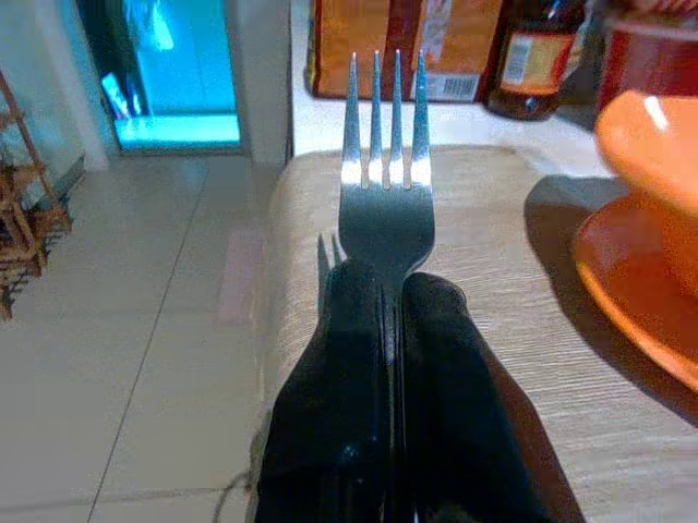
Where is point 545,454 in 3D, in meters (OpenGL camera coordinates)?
(0.027, -0.027, -0.060)

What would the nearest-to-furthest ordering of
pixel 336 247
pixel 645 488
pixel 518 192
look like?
pixel 645 488 < pixel 336 247 < pixel 518 192

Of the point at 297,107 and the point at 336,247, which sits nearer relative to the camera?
the point at 336,247

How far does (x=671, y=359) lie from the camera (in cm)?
14.7

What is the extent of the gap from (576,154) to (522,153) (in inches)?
1.81

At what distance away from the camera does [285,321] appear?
0.19m

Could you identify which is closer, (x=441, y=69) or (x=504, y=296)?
(x=504, y=296)

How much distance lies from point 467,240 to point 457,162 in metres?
0.10

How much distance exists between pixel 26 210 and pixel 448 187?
1.53 m

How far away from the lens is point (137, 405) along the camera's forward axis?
0.96 meters

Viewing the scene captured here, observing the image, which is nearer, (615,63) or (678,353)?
(678,353)

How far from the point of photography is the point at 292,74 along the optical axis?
0.48 metres

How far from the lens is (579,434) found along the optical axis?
13.4cm

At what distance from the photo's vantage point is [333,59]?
0.40m

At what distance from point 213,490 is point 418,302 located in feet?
2.94

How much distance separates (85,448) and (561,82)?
1.04m

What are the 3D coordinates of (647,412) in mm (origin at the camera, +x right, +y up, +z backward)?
(95, -49, -141)

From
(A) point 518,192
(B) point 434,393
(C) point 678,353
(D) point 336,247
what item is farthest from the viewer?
(A) point 518,192

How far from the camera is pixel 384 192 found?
0.13m

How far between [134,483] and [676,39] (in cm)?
102.2

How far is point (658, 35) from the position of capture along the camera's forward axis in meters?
0.30

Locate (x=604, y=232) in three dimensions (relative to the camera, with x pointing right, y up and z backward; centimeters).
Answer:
(12.4, 1.4, -21.5)

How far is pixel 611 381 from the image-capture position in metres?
0.15
